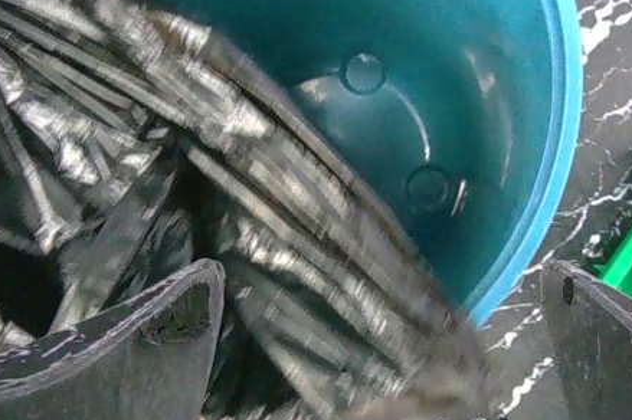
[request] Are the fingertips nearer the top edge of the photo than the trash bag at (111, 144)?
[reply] no
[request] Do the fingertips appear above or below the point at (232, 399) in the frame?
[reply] above
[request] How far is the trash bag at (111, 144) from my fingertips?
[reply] about 0.105 m
